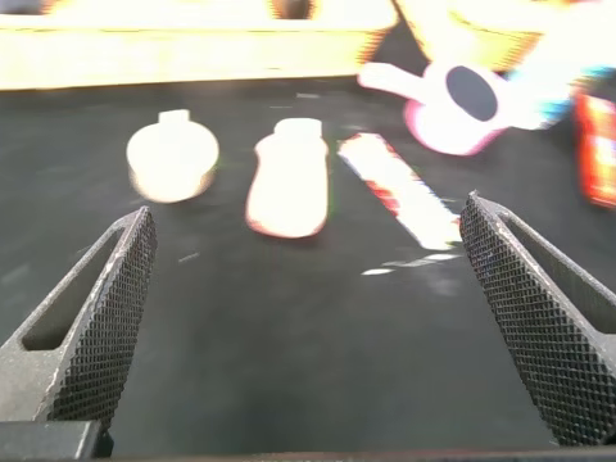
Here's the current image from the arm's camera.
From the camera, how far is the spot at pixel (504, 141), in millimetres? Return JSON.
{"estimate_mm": 497}
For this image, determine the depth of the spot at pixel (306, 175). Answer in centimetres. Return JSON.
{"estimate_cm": 35.8}
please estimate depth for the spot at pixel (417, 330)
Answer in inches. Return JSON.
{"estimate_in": 13.7}
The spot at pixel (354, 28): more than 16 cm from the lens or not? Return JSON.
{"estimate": true}
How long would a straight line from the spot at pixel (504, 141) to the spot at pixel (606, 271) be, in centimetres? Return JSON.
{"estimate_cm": 17.2}
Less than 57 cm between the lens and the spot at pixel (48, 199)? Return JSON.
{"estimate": true}
